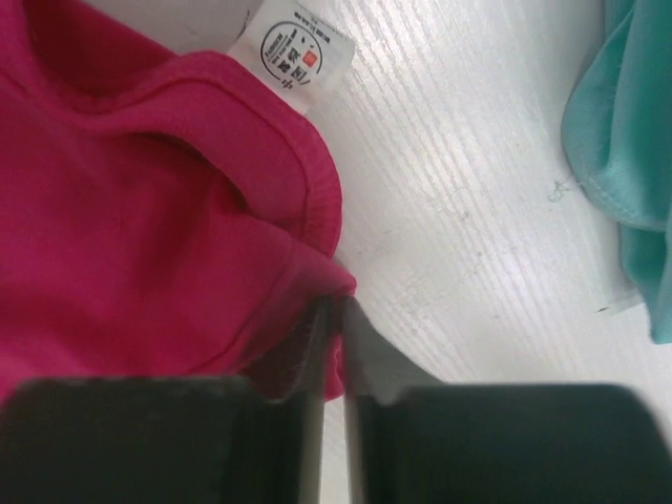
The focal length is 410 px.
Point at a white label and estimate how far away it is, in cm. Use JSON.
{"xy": [294, 47], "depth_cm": 11.0}
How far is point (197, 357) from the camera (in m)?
0.144
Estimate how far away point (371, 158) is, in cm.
12.8
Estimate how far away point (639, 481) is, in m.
0.029
